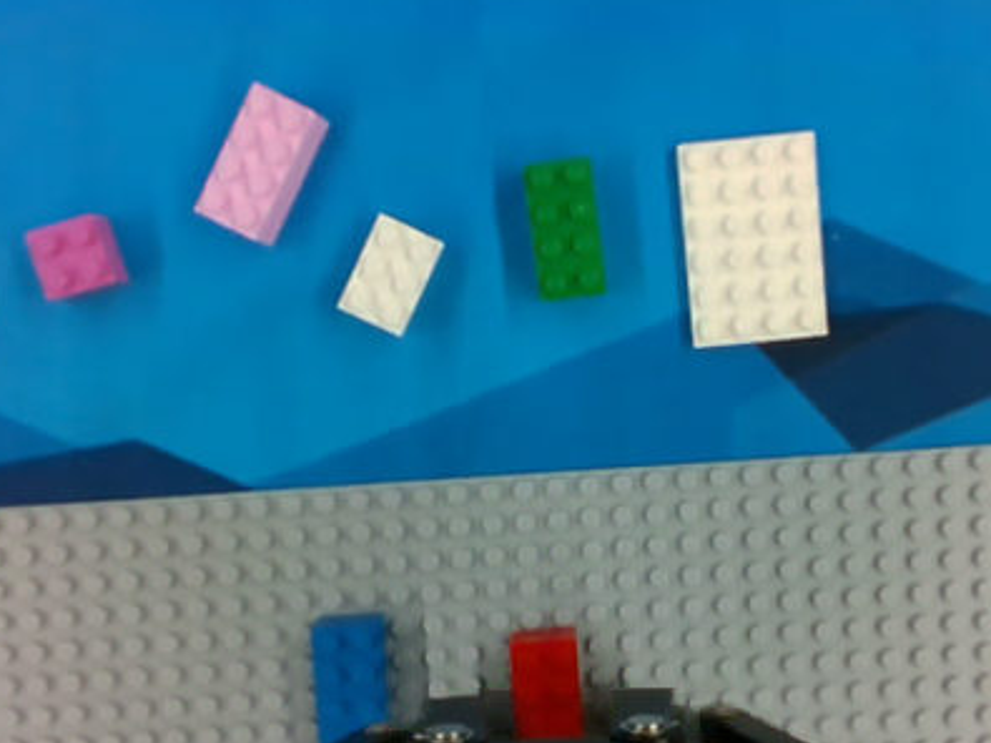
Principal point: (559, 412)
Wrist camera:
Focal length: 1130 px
> What would the coordinates of the grey studded baseplate be in the camera's reference frame (x right, y up, z backward), in cm?
(-13.1, -6.3, -28.1)
